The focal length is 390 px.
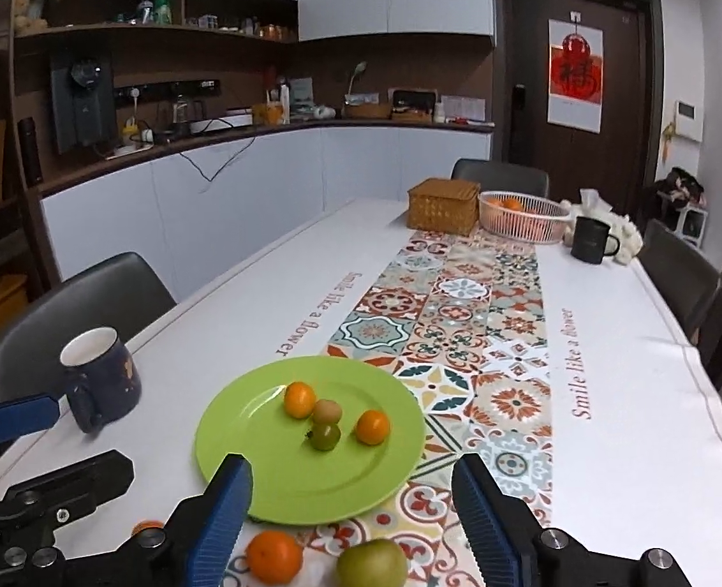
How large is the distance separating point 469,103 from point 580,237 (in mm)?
1458

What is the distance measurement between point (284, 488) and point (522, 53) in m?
2.488

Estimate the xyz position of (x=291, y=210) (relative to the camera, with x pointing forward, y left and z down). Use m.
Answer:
(1.875, 0.332, -0.408)

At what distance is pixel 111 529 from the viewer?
9.89 inches

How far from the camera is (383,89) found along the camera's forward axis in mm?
2097

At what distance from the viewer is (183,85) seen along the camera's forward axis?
1527mm

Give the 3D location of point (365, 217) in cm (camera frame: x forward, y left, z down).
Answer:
(108.1, -1.4, -21.0)

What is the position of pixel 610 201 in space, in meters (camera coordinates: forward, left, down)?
(2.057, -1.539, -0.629)

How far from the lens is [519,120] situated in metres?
2.073

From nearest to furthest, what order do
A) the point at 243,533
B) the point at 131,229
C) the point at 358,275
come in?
the point at 243,533 < the point at 358,275 < the point at 131,229

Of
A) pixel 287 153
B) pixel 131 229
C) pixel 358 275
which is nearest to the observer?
pixel 358 275

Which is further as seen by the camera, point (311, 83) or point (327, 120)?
point (311, 83)

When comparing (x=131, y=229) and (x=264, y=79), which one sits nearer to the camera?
(x=131, y=229)

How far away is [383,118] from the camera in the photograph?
2.008 m

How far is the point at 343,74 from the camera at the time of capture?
83.68 inches

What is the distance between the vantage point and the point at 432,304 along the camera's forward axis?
616 mm

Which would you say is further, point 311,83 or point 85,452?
point 311,83

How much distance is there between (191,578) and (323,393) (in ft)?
1.175

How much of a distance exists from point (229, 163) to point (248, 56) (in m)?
1.042

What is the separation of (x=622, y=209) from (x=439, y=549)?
98.34 inches

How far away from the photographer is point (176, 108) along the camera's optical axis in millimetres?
1472

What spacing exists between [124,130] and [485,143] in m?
1.621

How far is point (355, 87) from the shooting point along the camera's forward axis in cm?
214.2
